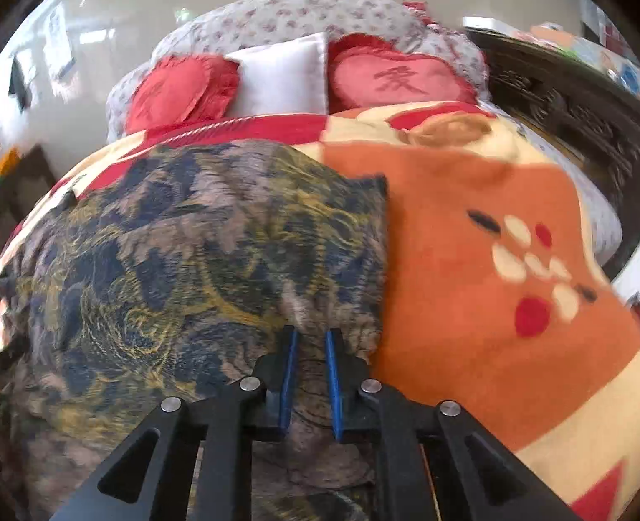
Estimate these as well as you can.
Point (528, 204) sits 7.6 inches from the camera.
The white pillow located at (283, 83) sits 19.9 inches from the camera.
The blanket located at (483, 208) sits 6.8 inches from the camera.
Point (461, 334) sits 4.5 inches from the camera.
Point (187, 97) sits 17.3 inches from the camera.
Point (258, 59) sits 19.4 inches from the camera.
